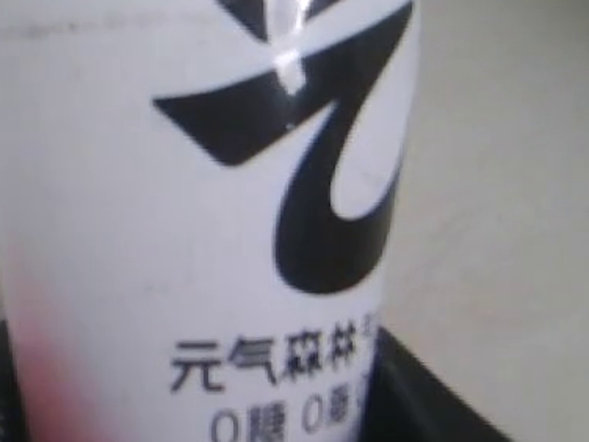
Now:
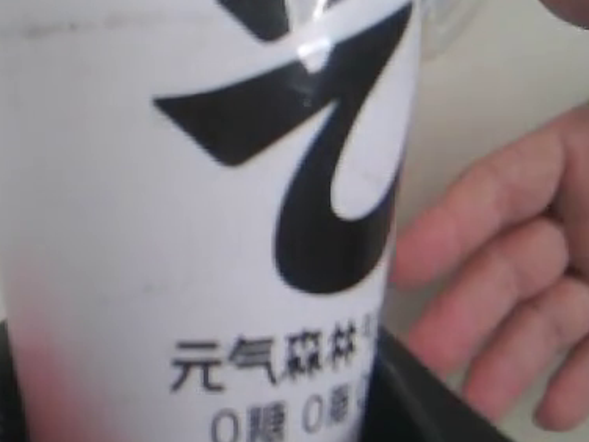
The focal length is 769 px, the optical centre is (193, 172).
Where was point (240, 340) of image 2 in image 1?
moved
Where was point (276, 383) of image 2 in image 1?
moved
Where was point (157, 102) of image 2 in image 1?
moved
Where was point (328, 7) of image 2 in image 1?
moved
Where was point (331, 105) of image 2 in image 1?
moved
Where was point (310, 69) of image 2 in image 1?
moved
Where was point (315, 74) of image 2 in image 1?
moved
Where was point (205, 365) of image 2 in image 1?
moved
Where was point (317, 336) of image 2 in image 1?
moved
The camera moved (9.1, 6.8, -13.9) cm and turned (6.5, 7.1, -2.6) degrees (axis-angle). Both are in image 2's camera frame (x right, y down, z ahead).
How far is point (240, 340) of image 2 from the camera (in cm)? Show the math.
Match in image 1: it moved, so can't triangulate
Depth by eye ≈ 8.7 cm
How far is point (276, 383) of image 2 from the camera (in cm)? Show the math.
Match in image 1: it moved, so can't triangulate
Depth by eye ≈ 8.9 cm
